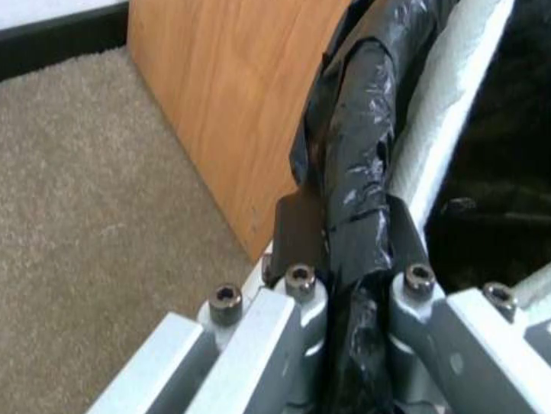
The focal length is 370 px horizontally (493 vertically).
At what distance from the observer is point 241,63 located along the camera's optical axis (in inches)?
15.53

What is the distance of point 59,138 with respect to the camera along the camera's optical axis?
475 mm

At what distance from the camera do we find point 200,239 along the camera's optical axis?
504mm

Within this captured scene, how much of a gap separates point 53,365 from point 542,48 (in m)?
0.45

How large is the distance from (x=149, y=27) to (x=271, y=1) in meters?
0.23

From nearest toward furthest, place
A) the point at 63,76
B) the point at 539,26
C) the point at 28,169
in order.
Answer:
the point at 539,26
the point at 28,169
the point at 63,76

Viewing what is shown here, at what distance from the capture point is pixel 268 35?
1.156 feet

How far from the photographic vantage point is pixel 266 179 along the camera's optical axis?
1.414 ft

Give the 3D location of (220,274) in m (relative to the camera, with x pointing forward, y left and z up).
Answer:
(0.493, 0.071, -0.065)

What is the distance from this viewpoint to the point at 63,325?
40.6cm

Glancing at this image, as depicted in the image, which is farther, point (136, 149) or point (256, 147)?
point (136, 149)

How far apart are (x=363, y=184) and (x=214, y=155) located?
40.7 cm

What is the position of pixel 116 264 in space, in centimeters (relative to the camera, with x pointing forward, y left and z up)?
(44.9, 18.5, -5.0)

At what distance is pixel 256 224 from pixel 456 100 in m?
0.37

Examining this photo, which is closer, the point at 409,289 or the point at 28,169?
the point at 409,289

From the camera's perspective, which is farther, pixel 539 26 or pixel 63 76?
pixel 63 76

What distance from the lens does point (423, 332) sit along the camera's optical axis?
0.271ft

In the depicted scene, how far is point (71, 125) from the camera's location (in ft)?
1.60

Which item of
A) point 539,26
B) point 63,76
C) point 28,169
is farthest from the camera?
point 63,76

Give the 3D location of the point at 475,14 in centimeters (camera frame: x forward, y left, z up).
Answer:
(12.0, -6.8, 4.9)

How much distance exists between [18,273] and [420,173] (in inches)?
16.93

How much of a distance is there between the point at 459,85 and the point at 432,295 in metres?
0.06

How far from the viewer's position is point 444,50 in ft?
0.40
